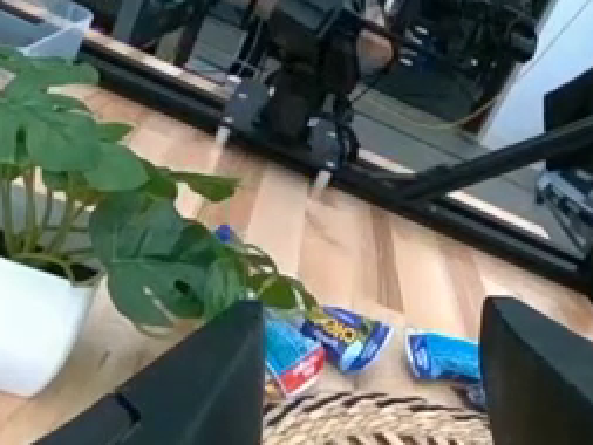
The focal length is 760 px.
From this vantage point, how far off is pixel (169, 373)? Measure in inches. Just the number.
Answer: 3.2
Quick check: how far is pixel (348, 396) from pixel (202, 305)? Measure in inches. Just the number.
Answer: 5.6
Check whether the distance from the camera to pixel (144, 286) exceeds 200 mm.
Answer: Yes.
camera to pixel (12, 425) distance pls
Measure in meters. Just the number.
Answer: 0.314
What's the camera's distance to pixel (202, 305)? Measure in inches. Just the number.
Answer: 11.7
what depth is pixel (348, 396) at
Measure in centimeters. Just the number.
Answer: 41.0
